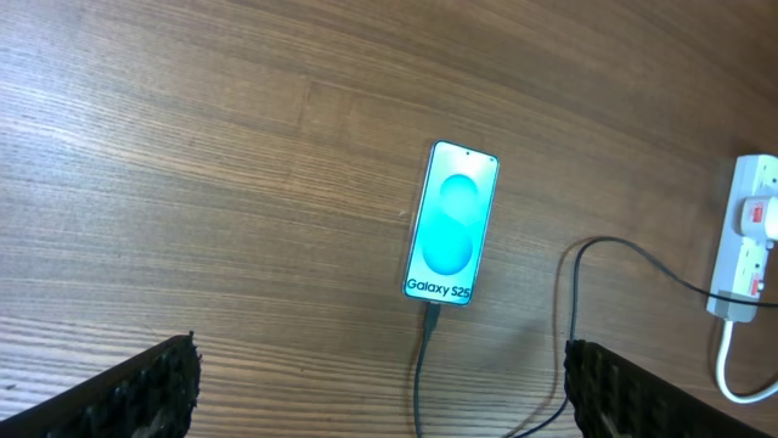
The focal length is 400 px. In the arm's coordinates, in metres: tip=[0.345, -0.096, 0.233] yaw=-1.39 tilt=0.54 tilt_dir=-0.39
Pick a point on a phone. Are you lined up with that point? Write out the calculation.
Phone: pixel (460, 181)
Where the gripper would land: (297, 255)
Gap right in the picture ≈ 0.147 m
Gap up in the picture ≈ 0.067 m
Picture right, in the arm's axes = (cos(yaw), sin(yaw)) = (cos(-1.39), sin(-1.39)) = (0.180, -0.984)
Picture up, in the arm's axes = (-sin(yaw), cos(yaw)) = (0.984, 0.180)
Move = gap right * picture right + gap up * picture up = 0.147 * (0.180, -0.984) + 0.067 * (0.984, 0.180) = (0.092, -0.133) m
Target = tip + move = (0.345, -0.096) + (0.092, -0.133) = (0.437, -0.229) m
Length of the move = sqrt(0.092^2 + (-0.133)^2) = 0.162 m
Lined up (within 0.02 m)? 0.162 >= 0.02, so no
